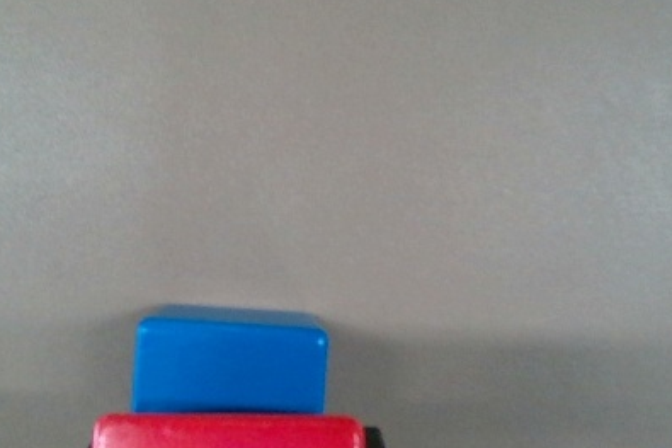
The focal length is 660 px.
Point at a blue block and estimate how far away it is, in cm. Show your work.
Pixel: (206, 358)
Endpoints: (135, 358), (326, 360)
Size in pixels = sqrt((326 - 135)**2 + (360 - 358)**2) = 191 px
Actual size ~ 5.0 cm
Depth = focal length * actual size / size in pixels = 660 * 5.0 / 191 = 17.3 cm
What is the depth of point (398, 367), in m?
0.220
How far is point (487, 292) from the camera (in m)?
0.223
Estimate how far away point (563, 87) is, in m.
0.226
